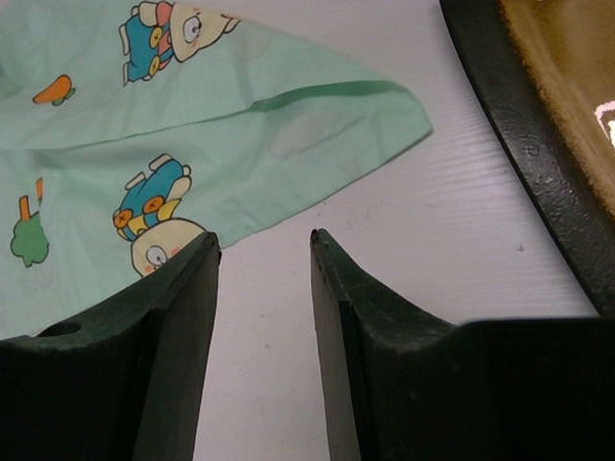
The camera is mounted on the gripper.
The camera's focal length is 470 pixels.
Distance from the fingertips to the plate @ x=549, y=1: 17.4 cm.
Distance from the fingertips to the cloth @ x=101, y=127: 25.6 cm.
